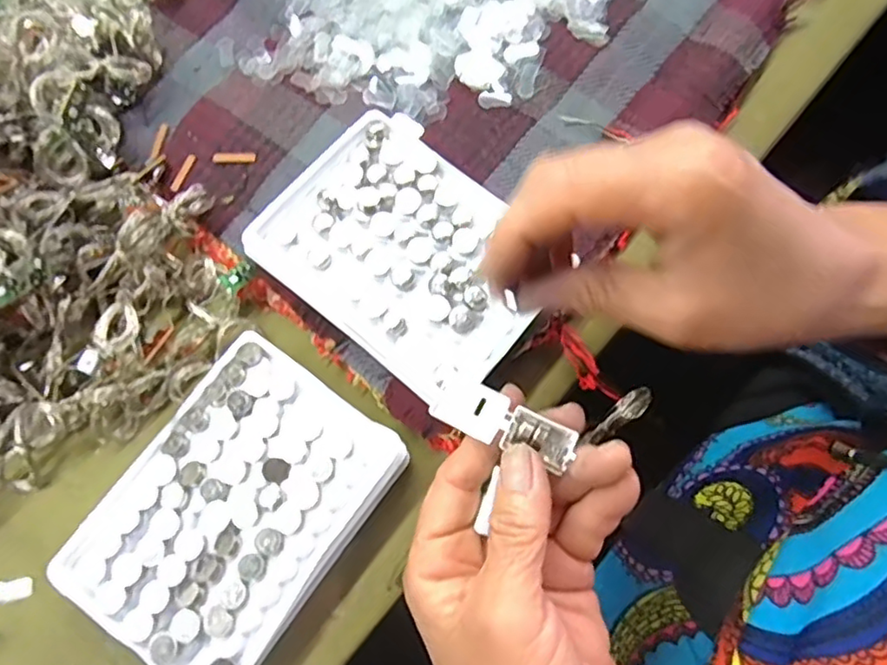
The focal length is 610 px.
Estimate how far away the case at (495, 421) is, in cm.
23.6
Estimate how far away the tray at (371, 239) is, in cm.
29.0
